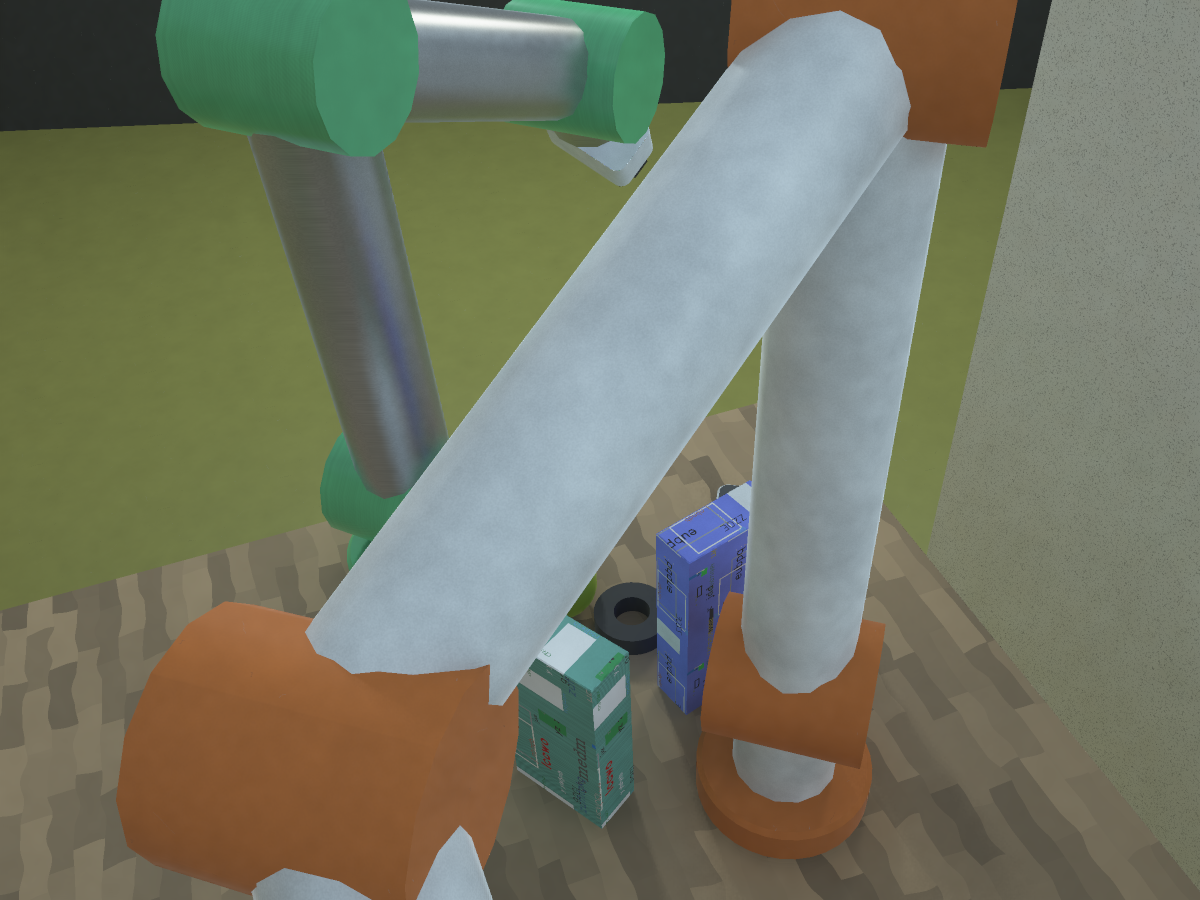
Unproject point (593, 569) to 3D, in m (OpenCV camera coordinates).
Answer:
(-0.002, 0.046, 0.422)

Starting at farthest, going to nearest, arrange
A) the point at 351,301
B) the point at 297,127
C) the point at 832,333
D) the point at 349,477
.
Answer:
the point at 349,477 > the point at 351,301 > the point at 297,127 > the point at 832,333

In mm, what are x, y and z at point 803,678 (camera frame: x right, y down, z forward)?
(131, 147, 714)

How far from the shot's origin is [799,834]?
2.600 ft

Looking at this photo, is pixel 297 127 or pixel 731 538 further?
pixel 731 538

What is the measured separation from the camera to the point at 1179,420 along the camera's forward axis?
3.335 feet

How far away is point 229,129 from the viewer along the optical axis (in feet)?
2.33

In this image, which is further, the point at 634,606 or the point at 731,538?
the point at 634,606

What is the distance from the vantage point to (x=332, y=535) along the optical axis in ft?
3.56

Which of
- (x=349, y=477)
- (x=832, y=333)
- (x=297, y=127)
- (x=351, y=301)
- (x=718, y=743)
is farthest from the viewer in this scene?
(x=349, y=477)

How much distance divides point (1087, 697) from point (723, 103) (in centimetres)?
105.6

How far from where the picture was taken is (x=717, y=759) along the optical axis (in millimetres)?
839

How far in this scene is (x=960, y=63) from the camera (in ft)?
1.42

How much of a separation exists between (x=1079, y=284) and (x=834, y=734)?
0.60m

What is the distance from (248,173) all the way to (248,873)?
3367mm

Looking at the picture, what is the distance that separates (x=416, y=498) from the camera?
409 mm

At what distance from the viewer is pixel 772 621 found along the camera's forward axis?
0.69m

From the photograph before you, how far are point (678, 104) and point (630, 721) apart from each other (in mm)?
3190

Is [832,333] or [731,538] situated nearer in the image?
[832,333]

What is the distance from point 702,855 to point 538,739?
14.9 centimetres

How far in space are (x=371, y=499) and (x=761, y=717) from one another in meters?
0.39

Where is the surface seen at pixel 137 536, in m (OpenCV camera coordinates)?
(-0.946, 0.177, 2.263)

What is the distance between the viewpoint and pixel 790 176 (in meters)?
0.42
